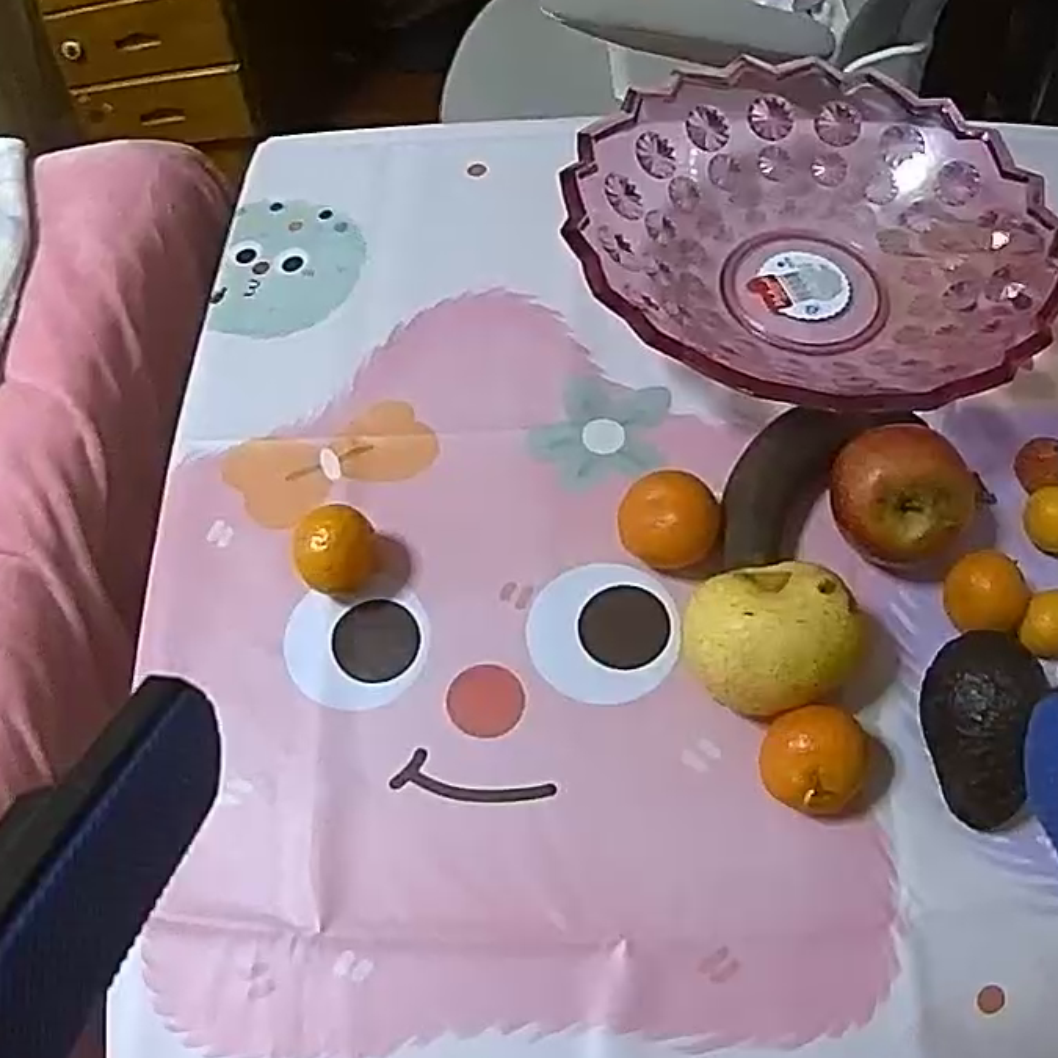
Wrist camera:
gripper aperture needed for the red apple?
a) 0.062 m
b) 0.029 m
a) 0.062 m
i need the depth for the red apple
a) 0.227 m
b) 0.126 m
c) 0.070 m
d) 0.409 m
d) 0.409 m
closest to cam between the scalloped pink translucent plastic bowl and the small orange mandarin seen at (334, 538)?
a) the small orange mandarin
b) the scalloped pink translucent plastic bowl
a) the small orange mandarin
